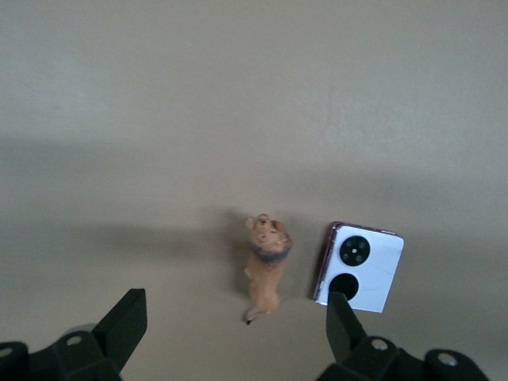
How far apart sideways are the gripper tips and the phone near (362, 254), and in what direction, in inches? 4.5 in to the right
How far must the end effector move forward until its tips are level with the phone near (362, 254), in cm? about 14.0 cm
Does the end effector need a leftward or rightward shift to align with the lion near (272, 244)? right
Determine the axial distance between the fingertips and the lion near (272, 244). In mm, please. about 71 mm
